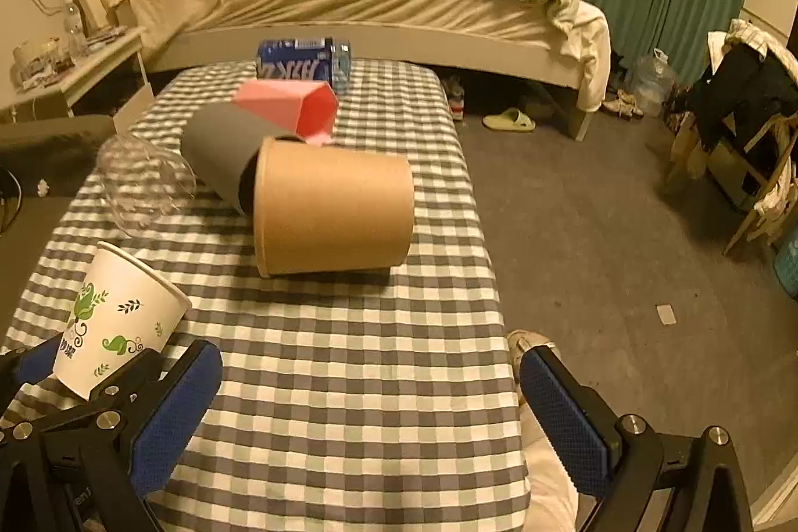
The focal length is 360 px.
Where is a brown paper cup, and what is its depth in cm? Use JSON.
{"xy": [329, 209], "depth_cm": 19.3}
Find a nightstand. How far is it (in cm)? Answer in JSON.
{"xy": [93, 70], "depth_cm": 73.4}
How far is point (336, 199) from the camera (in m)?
0.194
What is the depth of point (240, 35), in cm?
106.9
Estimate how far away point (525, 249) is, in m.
0.984
